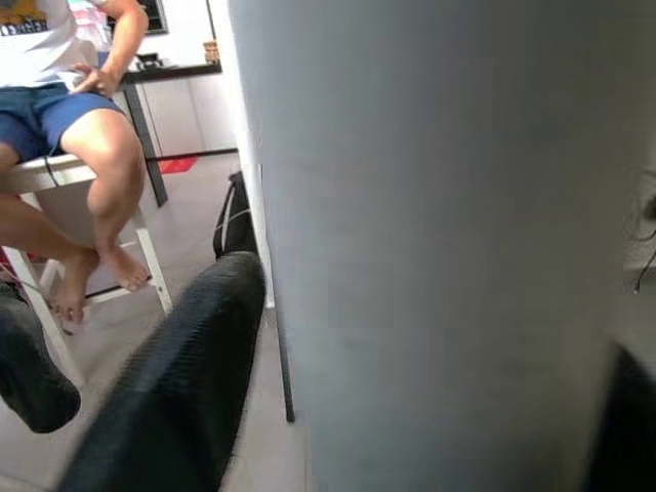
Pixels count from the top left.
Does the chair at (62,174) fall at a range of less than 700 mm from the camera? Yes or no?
No.
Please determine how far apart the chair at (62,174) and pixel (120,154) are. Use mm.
158 mm.
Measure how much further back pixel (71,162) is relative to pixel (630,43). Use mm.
953 mm.
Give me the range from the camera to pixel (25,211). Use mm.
976 mm.
